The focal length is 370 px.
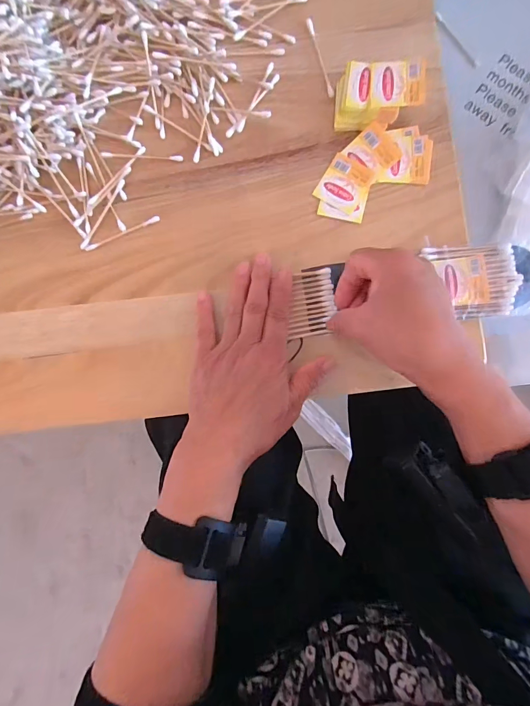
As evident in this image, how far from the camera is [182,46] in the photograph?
31.8 centimetres

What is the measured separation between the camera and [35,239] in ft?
1.087

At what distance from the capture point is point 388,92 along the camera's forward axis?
0.301 meters

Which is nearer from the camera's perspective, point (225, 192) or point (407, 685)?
point (407, 685)

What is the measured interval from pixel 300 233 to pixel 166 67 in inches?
7.22

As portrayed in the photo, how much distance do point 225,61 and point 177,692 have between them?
0.467m

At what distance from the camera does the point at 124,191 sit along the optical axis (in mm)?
327

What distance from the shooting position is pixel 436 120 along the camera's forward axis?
318mm

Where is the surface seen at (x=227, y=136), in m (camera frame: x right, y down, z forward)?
(-0.033, -0.191, 0.322)

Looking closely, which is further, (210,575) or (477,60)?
(477,60)

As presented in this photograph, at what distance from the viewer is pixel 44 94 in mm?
300

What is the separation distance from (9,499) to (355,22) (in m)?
1.079

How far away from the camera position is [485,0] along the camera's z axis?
0.372 metres

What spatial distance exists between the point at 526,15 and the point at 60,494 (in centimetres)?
110.9

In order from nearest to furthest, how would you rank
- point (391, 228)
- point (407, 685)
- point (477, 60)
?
point (407, 685) → point (391, 228) → point (477, 60)

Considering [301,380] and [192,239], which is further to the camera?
[192,239]

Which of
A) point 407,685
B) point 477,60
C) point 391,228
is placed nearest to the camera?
point 407,685

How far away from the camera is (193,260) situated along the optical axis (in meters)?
0.329

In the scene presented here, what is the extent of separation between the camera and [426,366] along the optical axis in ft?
0.747

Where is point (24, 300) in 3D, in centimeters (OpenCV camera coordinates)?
(-21.6, -4.8, 33.0)

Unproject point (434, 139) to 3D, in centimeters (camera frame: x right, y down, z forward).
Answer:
(14.7, -18.5, 31.8)

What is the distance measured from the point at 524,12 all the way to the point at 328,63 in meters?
0.230

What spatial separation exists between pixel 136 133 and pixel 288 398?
0.271m
